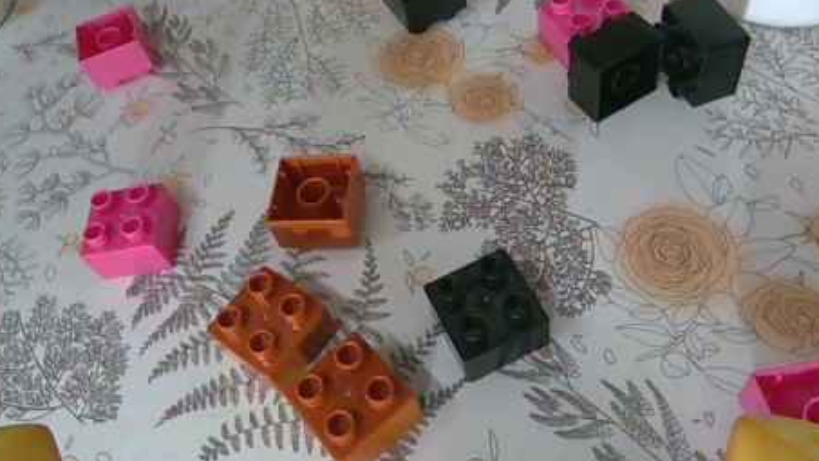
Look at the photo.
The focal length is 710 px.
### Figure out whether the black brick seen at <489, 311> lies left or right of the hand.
right

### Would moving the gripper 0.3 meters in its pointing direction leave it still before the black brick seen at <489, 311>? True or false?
False

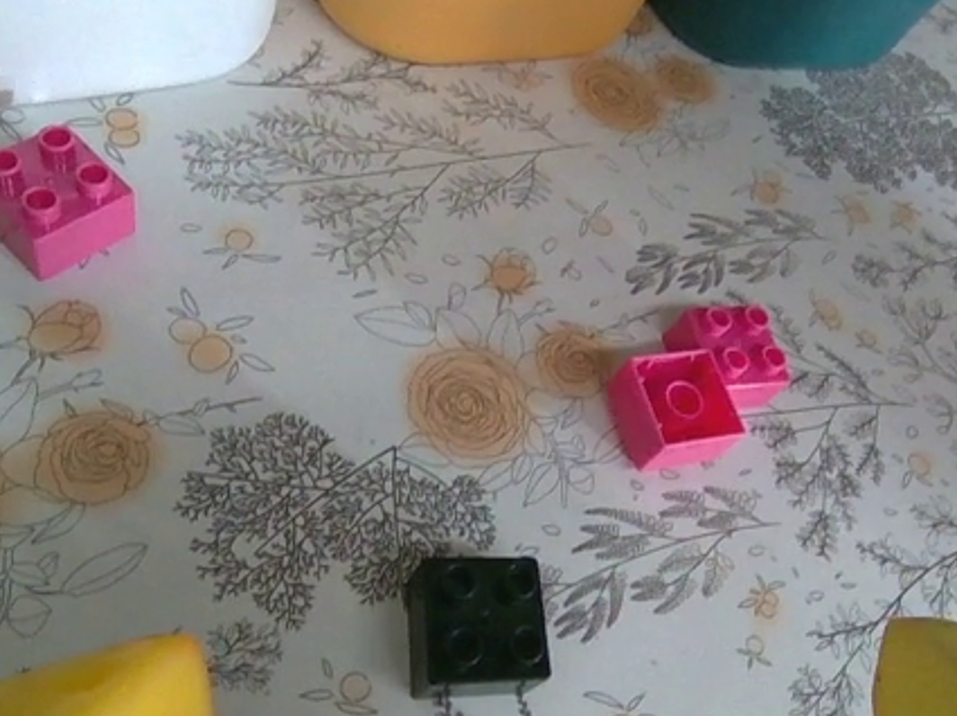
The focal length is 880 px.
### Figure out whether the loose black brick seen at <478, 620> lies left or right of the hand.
left

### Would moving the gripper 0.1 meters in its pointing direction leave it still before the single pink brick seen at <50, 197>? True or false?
True

